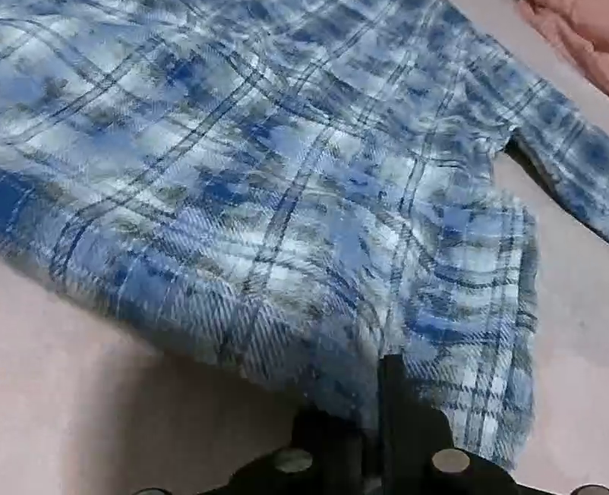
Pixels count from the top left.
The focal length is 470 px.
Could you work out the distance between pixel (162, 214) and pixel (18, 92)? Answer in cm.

That's roughly 8.4 centimetres.

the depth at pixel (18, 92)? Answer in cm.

14.6 centimetres or so.

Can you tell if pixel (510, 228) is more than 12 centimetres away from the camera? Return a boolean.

true

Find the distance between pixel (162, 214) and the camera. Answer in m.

Around 0.136 metres.

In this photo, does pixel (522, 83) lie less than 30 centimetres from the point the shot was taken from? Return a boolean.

false

